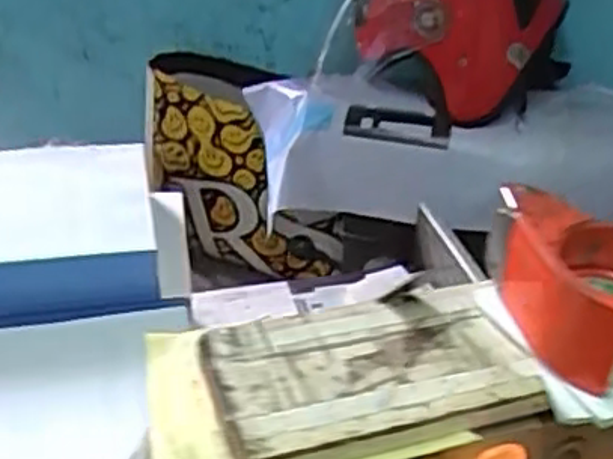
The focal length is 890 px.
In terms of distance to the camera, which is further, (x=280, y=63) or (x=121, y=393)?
(x=280, y=63)

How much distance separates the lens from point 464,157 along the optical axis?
1117 mm

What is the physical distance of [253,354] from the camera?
498mm

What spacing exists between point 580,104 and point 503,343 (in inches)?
28.80

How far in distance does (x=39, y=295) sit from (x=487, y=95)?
59.2cm

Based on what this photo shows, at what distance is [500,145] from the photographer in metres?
1.122

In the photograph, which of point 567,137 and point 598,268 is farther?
point 567,137

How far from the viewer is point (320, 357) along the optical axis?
0.494 metres

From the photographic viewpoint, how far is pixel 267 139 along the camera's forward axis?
4.291ft

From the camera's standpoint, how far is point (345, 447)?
44.6 centimetres

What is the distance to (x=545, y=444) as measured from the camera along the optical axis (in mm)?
505

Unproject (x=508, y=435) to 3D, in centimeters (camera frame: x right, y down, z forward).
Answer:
(11.6, 11.8, 49.3)

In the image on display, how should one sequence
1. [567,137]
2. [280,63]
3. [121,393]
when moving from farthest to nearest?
[280,63] > [567,137] > [121,393]

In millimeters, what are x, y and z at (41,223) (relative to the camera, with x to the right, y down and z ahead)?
(-254, -3, 910)

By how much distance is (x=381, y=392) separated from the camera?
18.47 inches

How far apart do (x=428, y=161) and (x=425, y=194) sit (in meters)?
0.049

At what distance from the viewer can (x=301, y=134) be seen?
1185 millimetres

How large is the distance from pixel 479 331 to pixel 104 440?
414 mm

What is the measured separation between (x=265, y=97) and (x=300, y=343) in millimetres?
847

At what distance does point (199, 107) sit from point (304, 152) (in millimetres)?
289

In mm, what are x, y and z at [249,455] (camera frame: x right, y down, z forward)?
(-28, 111, 436)

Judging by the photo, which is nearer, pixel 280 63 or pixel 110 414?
pixel 110 414

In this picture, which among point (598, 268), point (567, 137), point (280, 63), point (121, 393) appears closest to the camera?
point (598, 268)
